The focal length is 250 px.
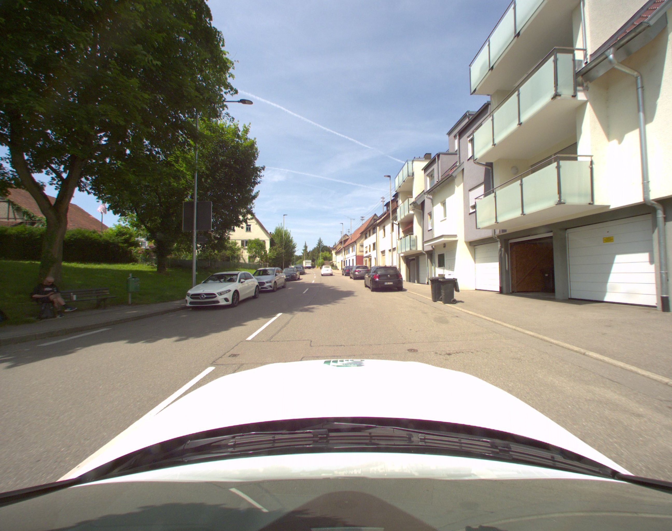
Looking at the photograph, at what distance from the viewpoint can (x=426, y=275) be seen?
1934 centimetres

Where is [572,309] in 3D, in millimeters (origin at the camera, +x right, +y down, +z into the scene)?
(6114, 1183, 6642)

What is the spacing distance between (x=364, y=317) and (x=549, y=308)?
526 cm

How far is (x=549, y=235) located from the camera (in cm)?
886

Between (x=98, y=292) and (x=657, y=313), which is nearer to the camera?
(x=657, y=313)

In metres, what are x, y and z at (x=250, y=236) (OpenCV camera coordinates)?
(-14.37, -4.40, 40.10)

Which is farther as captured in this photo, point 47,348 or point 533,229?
point 533,229

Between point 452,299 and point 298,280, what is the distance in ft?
66.9

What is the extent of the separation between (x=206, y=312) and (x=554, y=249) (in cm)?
1215

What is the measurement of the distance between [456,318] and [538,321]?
5.76 ft

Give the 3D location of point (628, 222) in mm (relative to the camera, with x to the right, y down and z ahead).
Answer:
(7572, -1092, 6624)

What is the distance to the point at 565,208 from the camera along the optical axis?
22.4ft

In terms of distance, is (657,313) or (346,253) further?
(346,253)

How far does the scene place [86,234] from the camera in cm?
1882

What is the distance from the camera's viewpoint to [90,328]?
6881mm

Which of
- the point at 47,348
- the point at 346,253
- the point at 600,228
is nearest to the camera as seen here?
the point at 47,348

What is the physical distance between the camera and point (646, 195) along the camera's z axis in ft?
18.8

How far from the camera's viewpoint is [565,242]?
27.1ft

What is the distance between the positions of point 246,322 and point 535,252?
1197cm

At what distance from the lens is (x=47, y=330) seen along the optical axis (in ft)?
20.5

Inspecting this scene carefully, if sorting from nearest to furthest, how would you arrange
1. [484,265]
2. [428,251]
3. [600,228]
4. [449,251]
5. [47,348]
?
[47,348], [600,228], [484,265], [449,251], [428,251]

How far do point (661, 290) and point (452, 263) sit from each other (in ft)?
27.1

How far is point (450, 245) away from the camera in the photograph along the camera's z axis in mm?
14041
